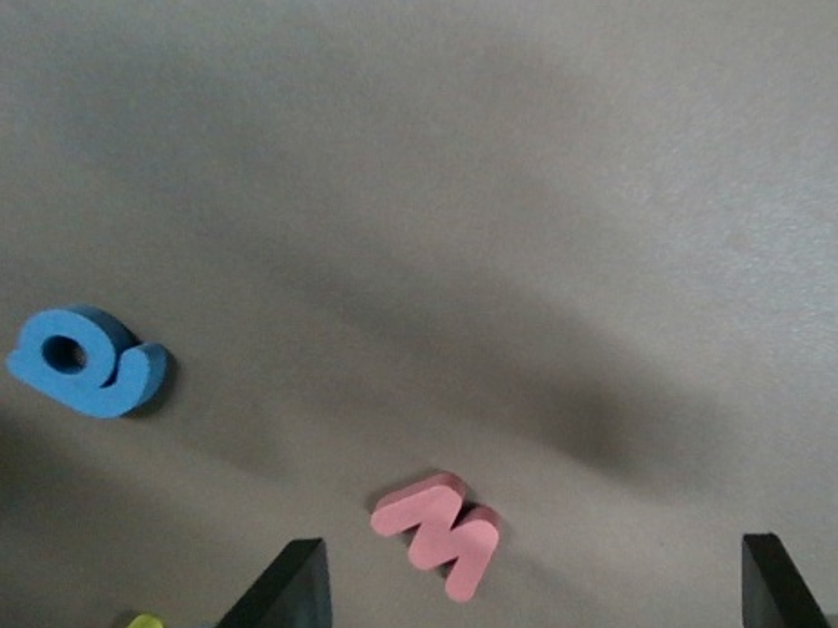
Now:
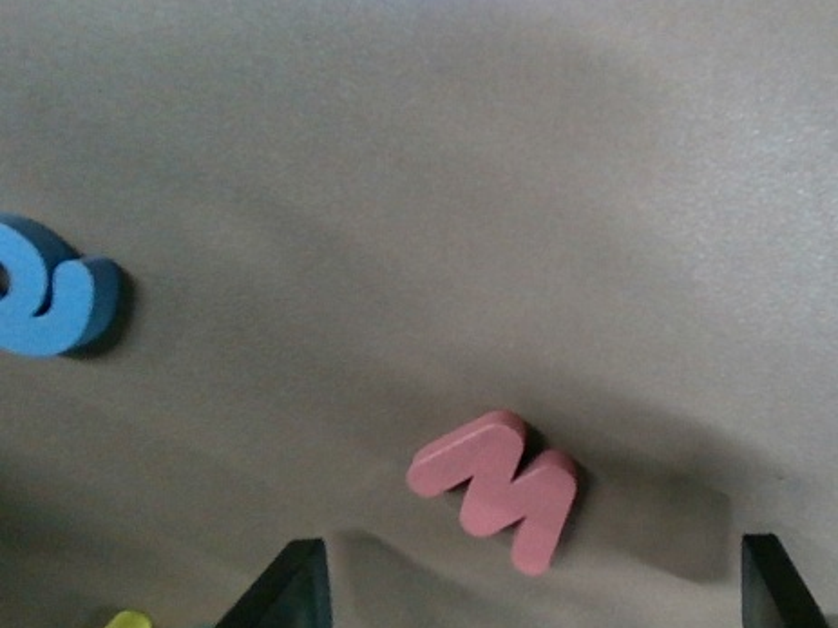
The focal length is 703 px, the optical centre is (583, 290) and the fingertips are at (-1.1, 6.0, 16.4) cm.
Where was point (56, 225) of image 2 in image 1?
[122, 316]
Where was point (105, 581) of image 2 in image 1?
[131, 591]
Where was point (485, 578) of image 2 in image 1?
[424, 603]
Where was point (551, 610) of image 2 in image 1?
out of view
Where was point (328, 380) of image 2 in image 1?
[319, 442]
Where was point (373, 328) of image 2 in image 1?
[356, 404]
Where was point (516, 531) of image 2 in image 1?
[451, 567]
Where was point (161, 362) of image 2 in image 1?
[193, 424]
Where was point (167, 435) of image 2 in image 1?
[191, 481]
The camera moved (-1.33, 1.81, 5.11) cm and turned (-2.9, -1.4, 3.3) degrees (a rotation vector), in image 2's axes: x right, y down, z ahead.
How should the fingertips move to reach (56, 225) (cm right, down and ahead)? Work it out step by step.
Match in image 1: (122, 316)
Lens distortion: small
With the camera's turn undone = (122, 316) rotated by (2.9, 1.4, -3.3) degrees = (148, 306)
Parallax in x = 148 - 56 = 92 px
Pixels from centre = 148 - 583 = -435 px
Depth = (focal length × move right - pixels from centre × move ahead) / parallax = (703 × (-1.33) - (-435) × 5.11) / 92 = (-934.99 - (-2222.85)) / 92 = 1287.86 / 92 = 14.0 cm
Right of the camera ≈ -10.7 cm
Down from the camera ≈ -1.3 cm
From the fingertips = (right, down, depth) - fingertips = (-10.7, -1.3, 14.0) - (-1.1, 6.0, 16.4) = (-9.6, -7.3, -2.4) cm
Would closing now pinch that exact spot? no
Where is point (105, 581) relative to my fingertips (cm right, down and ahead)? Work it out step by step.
Match in image 1: (131, 591)
Lens distortion: small
With the camera's turn undone = (131, 591) rotated by (2.9, 1.4, -3.3) degrees = (180, 570)
Parallax in x = 180 - 105 = 75 px
Pixels from centre = 180 - 583 = -403 px
Depth = (focal length × move right - pixels from centre × move ahead) / parallax = (703 × (-1.33) - (-403) × 5.11) / 75 = (-934.99 - (-2059.33)) / 75 = 1124.34 / 75 = 15.0 cm
Right of the camera ≈ -10.4 cm
Down from the camera ≈ 6.3 cm
From the fingertips = (right, down, depth) - fingertips = (-10.4, 6.3, 15.0) - (-1.1, 6.0, 16.4) = (-9.3, 0.3, -1.4) cm
Would closing now pinch that exact spot? no
